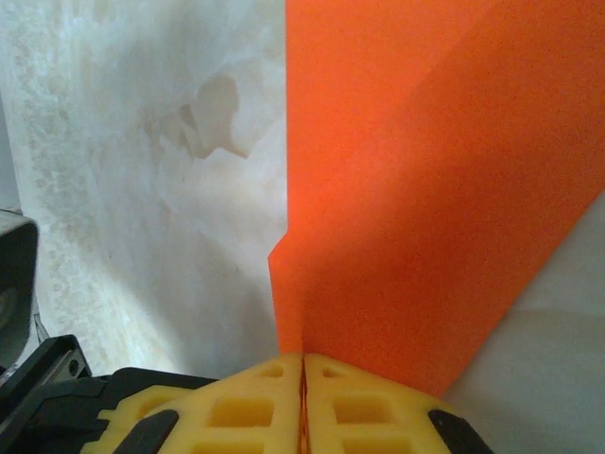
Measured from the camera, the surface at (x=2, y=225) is 8.4 cm away.
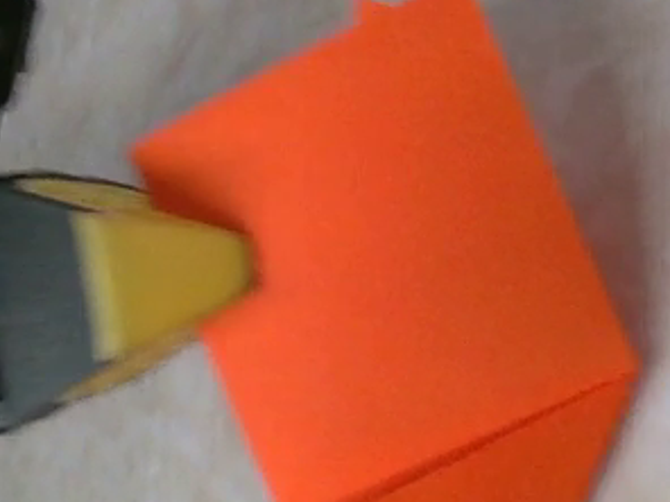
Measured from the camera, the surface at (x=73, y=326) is 21.0 cm away.
